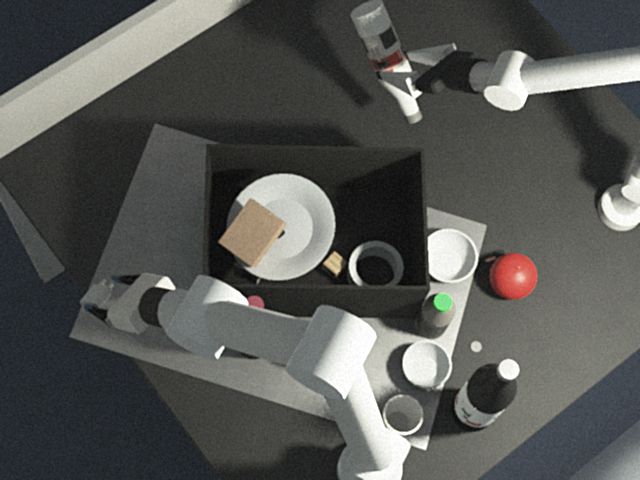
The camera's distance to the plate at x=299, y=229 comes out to 2.00 meters.
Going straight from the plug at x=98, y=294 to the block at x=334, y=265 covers 0.48 meters.
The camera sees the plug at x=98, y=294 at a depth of 1.76 meters.
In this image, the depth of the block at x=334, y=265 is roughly 2.07 meters.
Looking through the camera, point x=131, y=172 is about 2.15 meters away.
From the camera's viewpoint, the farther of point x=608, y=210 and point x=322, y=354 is point x=608, y=210.
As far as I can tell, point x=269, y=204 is 2.02 meters from the camera.
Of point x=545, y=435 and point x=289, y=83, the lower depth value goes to point x=289, y=83.
